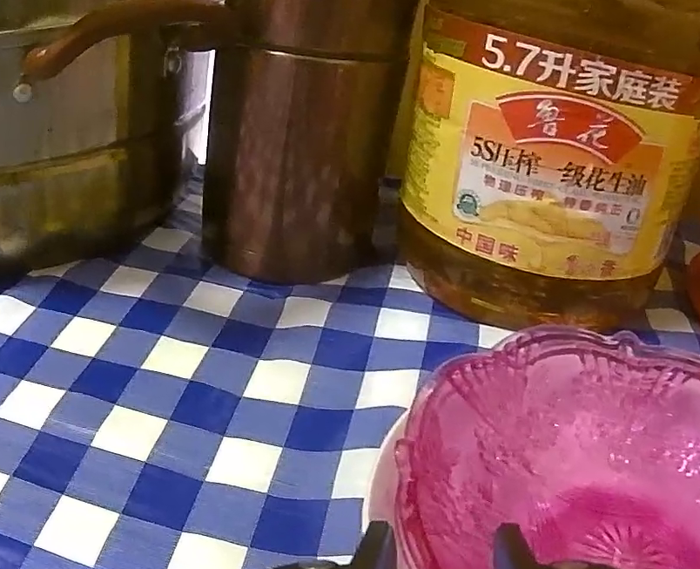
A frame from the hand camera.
Can you tell if the steel steamer pot seen at (15, 50) is closer to the camera than the copper canister seen at (301, 116)? Write 1 for yes and 0 for no.
1

Please tell me the depth of the large oil bottle seen at (569, 90) as seen from the camera. (in cm)
Maybe 27.5 centimetres.

checking depth order, the surface at (282, 244) or the surface at (193, 474) nearer the camera?
the surface at (193, 474)

Which lies at the greater depth: the surface at (112, 549) or the surface at (17, 156)?
The surface at (17, 156) is more distant.

For the surface at (440, 233) and the surface at (586, 184), which is farther from the camera?
The surface at (440, 233) is the farther one.

distance camera the surface at (37, 418)
(in cm)
I'd estimate 27.2 centimetres.

